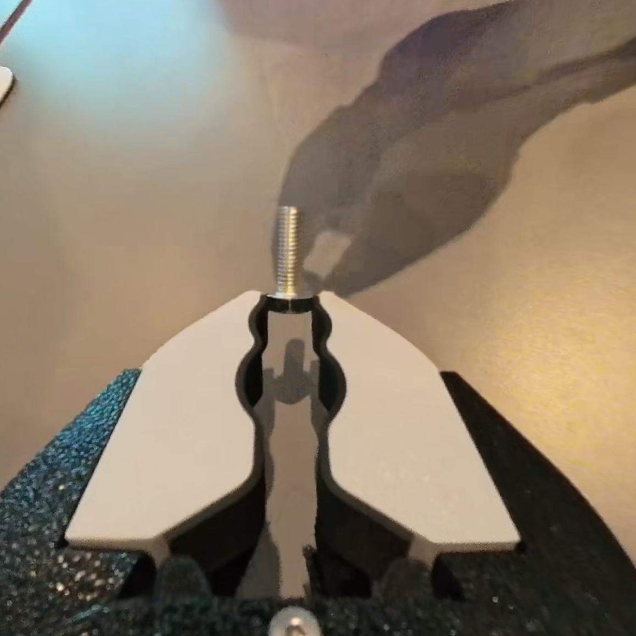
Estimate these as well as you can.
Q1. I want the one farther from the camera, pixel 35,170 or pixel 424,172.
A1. Pixel 35,170

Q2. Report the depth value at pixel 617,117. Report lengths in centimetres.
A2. 18.7 centimeters

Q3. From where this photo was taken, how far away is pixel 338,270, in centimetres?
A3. 18.9 centimeters

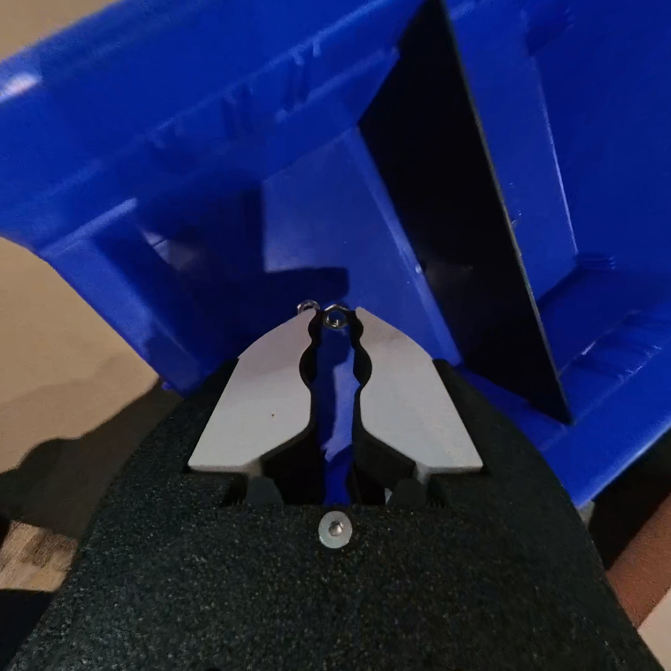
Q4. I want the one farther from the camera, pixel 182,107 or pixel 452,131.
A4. Pixel 452,131

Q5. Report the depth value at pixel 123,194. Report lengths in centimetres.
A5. 9.1 centimeters

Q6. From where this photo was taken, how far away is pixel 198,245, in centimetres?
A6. 14.8 centimeters

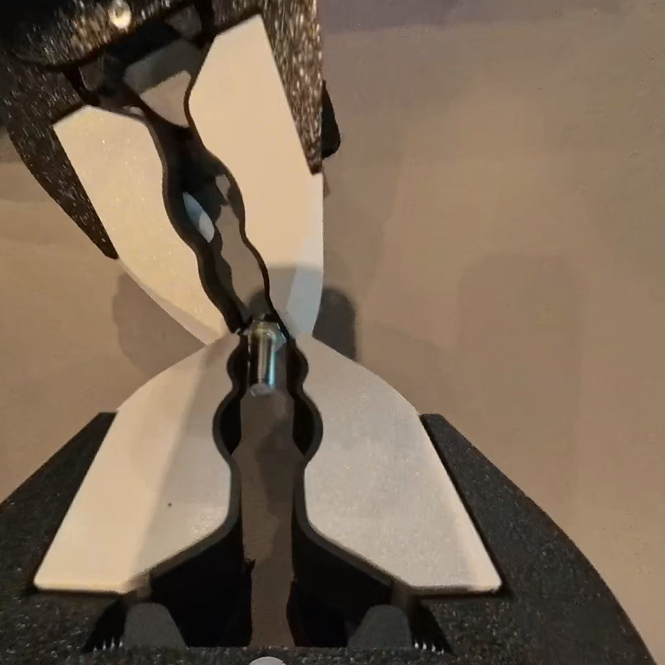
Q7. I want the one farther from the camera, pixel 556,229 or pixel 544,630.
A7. Pixel 556,229

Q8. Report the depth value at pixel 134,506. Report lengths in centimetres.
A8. 6.7 centimeters

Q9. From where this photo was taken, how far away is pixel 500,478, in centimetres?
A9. 8.2 centimeters

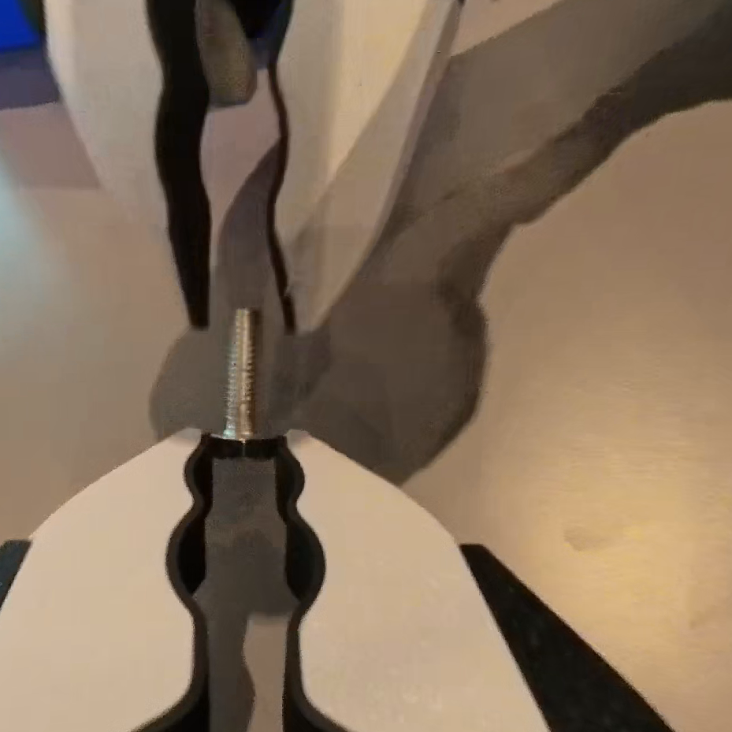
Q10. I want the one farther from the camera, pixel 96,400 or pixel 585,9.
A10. Pixel 585,9

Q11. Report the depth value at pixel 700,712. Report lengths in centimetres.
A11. 12.5 centimeters

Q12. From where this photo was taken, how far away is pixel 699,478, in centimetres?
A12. 15.2 centimeters

